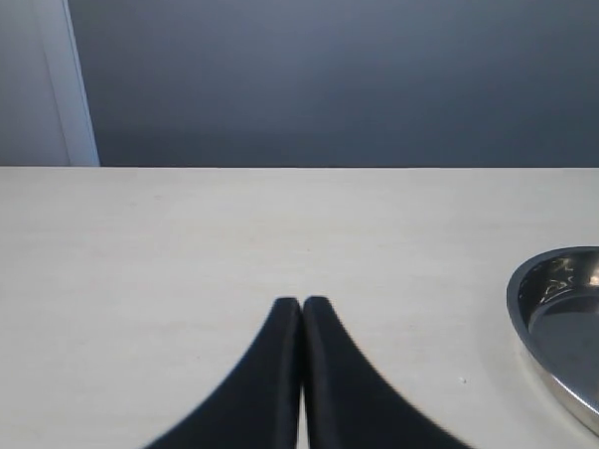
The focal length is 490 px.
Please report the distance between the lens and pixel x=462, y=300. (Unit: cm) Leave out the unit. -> 45.2
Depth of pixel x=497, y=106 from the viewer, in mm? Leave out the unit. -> 1007
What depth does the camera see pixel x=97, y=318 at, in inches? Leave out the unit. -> 16.7
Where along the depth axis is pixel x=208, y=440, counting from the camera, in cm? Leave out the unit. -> 6.6
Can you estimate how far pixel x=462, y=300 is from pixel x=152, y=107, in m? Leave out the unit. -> 0.790
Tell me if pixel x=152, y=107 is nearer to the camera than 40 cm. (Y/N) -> N
